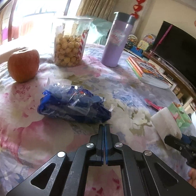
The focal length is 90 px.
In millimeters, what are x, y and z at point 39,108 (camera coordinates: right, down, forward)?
(-78, 12, 110)

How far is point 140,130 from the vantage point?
0.511 ft

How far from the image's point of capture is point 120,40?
238mm

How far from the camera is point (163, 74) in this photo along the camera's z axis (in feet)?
3.503

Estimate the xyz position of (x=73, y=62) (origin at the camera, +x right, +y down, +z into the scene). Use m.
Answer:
(-0.068, -0.100, 0.246)

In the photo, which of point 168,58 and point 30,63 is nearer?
point 30,63

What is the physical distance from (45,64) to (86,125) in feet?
0.747

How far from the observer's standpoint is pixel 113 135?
97 mm

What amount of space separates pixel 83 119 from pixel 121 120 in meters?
0.072

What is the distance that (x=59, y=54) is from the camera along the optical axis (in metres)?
0.224

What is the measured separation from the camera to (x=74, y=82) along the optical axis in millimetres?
211

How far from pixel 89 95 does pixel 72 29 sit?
0.577ft

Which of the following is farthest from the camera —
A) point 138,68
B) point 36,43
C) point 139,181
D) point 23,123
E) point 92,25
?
point 92,25

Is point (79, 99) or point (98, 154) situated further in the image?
point (79, 99)

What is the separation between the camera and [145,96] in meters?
0.239

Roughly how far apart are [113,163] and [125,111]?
0.129 m

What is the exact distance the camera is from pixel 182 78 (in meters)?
0.921
